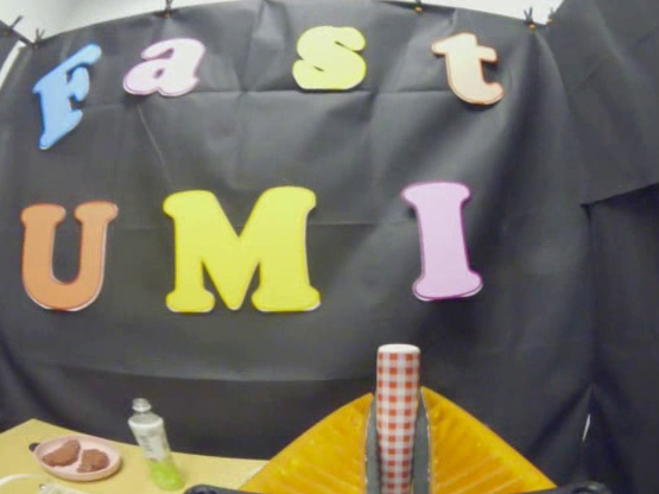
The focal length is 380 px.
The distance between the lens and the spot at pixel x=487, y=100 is 35 in.
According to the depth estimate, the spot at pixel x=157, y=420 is 22 in from the camera.
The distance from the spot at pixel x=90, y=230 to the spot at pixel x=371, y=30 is 38 in.
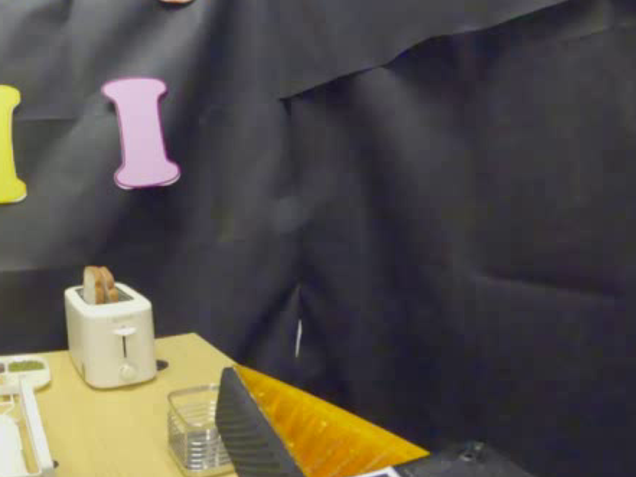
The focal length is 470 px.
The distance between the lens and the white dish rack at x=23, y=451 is 18 in.
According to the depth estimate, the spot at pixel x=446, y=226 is 33 in from the camera.
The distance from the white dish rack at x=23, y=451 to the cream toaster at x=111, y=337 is 11 in.
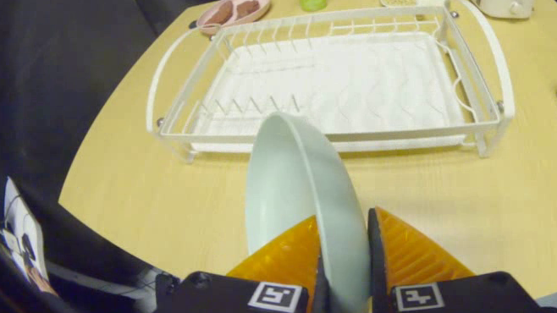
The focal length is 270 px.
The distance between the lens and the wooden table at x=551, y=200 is 7 in.
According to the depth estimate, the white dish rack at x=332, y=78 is 15 in from the camera.
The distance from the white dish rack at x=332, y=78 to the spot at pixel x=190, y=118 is 9 in.
